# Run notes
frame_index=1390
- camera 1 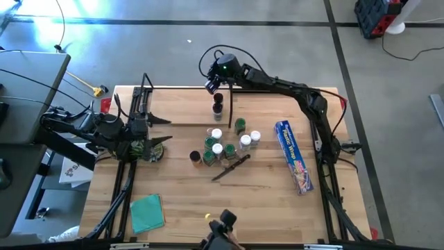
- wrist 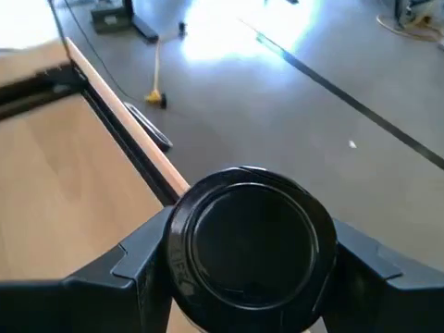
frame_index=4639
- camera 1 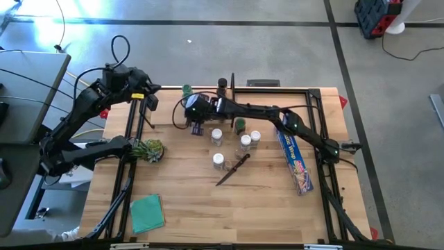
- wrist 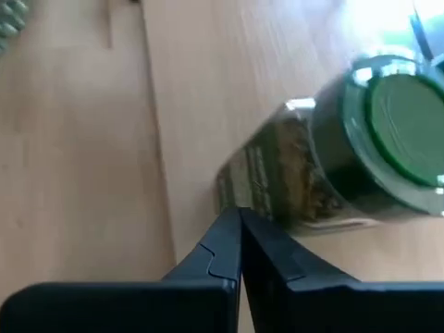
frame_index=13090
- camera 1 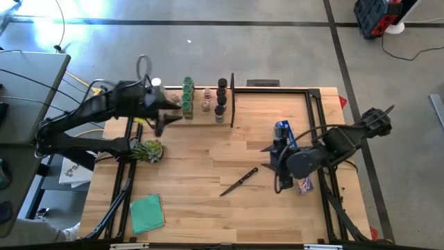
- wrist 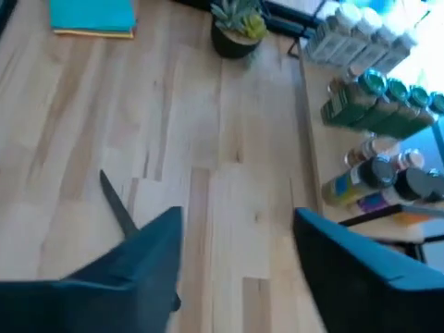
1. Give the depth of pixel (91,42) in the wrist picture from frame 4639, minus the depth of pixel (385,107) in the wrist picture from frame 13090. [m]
-0.27
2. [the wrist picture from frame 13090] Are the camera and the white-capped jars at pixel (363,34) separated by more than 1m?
No.
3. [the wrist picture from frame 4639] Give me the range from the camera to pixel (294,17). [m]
0.23
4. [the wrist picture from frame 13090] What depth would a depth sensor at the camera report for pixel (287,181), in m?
0.52
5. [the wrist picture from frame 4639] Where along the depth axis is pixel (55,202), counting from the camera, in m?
0.18
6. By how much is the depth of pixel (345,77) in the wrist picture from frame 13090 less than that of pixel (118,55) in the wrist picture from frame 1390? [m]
1.35
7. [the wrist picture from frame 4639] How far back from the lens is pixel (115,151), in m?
0.20
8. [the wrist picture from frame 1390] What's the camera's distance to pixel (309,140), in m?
1.56
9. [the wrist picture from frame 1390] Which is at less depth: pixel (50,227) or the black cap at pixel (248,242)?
black cap at pixel (248,242)
